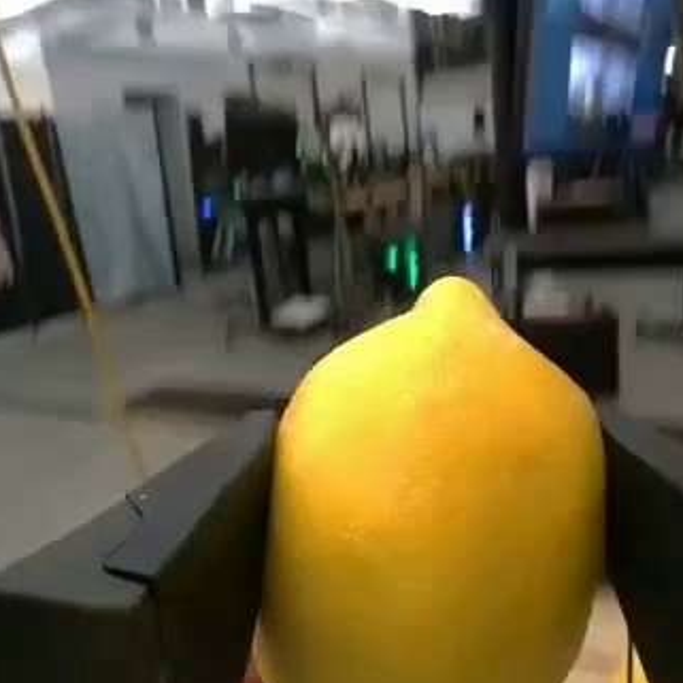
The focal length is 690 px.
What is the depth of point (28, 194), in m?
4.400
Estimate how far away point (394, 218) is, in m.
4.452
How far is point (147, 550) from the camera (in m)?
0.065
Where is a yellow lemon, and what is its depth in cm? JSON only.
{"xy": [437, 562], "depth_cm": 7.6}
